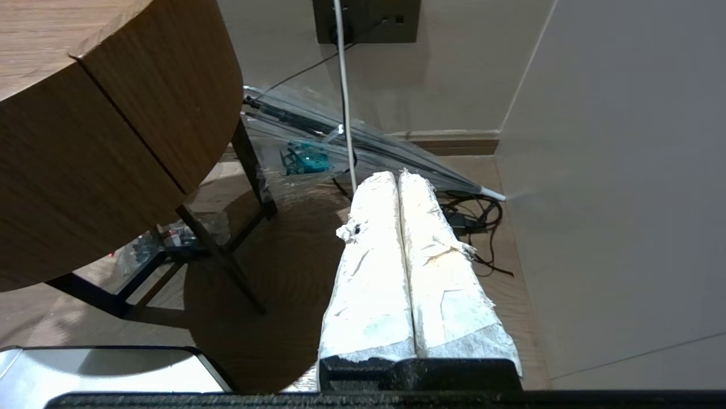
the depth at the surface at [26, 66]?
about 21.6 centimetres

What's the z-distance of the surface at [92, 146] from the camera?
about 25.1 centimetres

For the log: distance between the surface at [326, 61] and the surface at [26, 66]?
about 53.0 centimetres

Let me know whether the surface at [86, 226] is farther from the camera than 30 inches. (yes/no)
no

